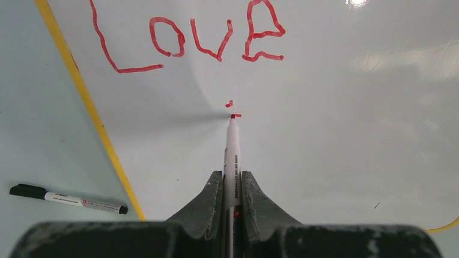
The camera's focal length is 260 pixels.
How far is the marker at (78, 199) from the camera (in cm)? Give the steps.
Physical span ~ 14.3 cm
Edges: (11, 188), (127, 208)
Apparent span = sqrt((127 - 11)**2 + (208 - 188)**2) = 118 px
Depth = focal length * physical span / apparent span = 260 * 14.3 / 118 = 31.5 cm
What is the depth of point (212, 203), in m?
0.093
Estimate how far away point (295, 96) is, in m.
0.180
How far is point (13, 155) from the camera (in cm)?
32.5
